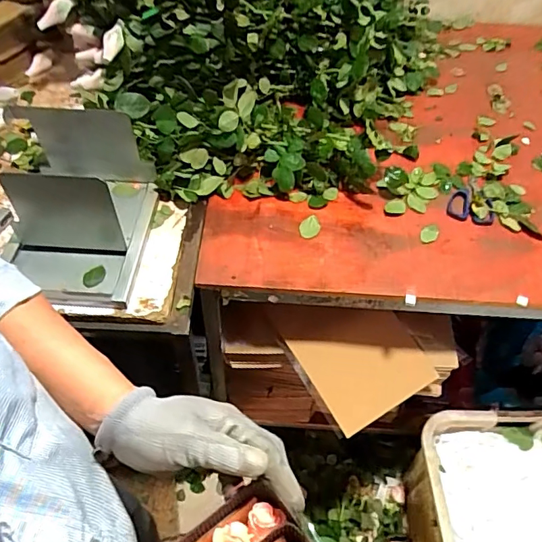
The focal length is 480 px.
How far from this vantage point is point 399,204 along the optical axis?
33.83 inches

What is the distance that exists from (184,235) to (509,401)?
935mm

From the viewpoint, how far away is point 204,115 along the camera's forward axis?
0.848m

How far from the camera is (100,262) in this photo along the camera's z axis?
759 mm

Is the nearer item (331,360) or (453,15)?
(331,360)

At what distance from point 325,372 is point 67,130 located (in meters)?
0.611

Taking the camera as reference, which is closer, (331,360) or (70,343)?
(70,343)

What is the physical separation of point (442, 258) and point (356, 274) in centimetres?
15.3

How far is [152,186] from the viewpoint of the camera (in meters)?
0.826

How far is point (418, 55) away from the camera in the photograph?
3.601 feet

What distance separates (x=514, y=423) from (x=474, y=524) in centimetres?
24.8

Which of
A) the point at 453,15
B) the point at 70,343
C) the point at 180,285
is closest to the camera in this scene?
the point at 70,343

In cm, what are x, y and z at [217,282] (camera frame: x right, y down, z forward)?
(-8.6, 1.8, 76.7)

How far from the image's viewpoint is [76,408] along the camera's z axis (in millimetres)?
382

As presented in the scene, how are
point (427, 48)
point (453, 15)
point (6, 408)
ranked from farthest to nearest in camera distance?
point (453, 15) > point (427, 48) > point (6, 408)

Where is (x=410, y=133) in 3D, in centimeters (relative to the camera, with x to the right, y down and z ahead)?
(27.9, -27.4, 97.8)

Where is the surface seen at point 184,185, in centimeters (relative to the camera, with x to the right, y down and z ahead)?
(-15.7, -15.5, 87.1)

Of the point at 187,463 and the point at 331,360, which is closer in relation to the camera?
the point at 187,463

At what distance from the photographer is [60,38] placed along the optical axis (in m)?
1.154

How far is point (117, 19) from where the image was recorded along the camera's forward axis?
2.795 ft

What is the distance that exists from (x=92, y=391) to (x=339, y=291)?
471mm

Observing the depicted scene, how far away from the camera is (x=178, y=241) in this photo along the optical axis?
810 mm

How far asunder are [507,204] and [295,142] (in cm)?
39.9
